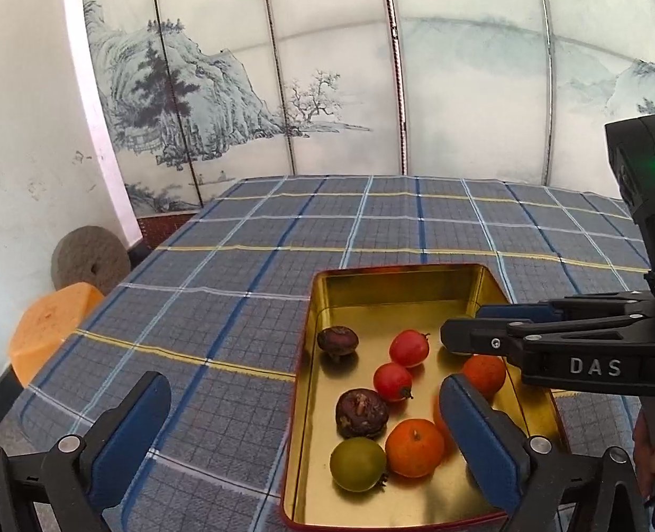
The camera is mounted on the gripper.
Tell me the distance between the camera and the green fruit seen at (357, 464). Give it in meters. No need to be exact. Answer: 0.17
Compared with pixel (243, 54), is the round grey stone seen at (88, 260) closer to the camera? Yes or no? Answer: No.
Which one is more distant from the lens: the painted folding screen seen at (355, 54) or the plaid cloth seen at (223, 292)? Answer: painted folding screen
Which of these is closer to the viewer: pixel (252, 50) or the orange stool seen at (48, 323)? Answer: orange stool seen at (48, 323)
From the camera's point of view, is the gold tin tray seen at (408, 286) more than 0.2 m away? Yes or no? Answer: Yes.
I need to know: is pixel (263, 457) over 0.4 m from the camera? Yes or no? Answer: No.
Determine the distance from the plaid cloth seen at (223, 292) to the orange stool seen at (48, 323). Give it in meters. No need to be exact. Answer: 0.64
